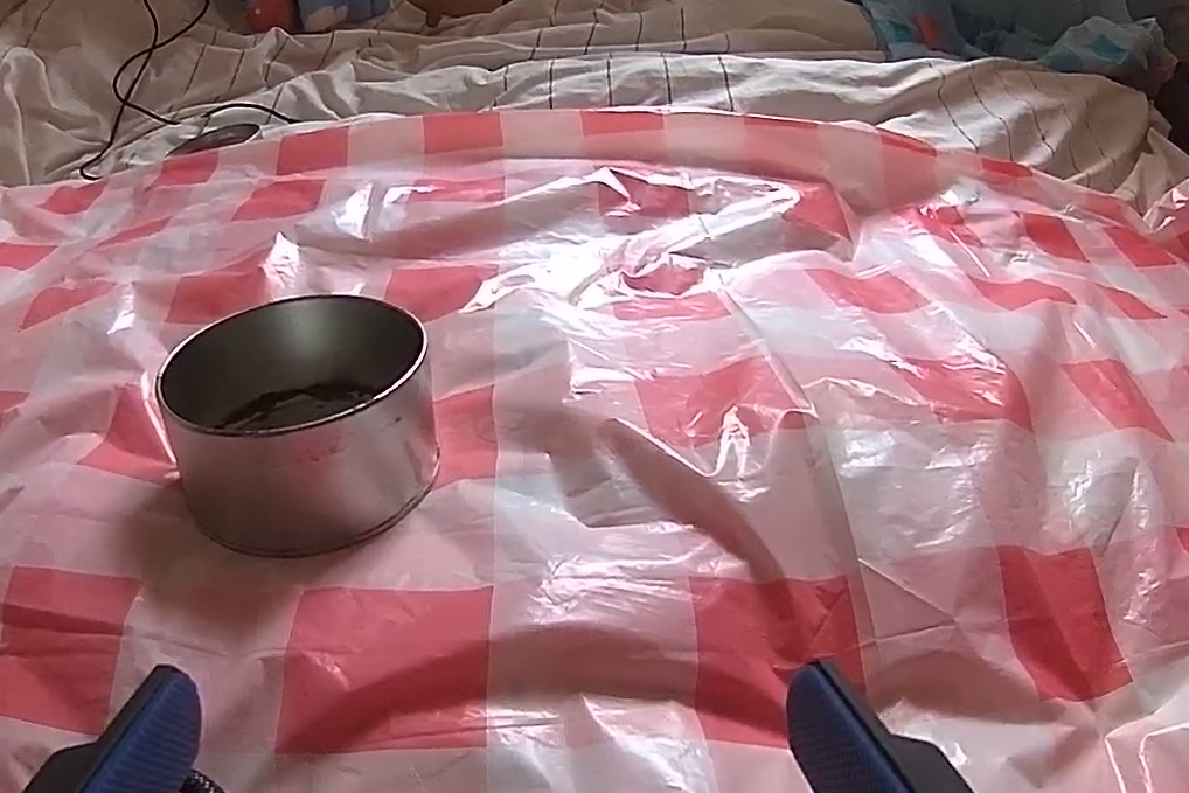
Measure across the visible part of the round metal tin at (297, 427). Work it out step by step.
Physical size ≈ 9.2 cm
Edges: (175, 462), (431, 390)
Size in the image = sqrt((431 - 175)^2 + (462 - 390)^2) = 266 px
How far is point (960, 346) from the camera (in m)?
0.273
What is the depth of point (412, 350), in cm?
25.8
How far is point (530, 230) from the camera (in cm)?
39.1
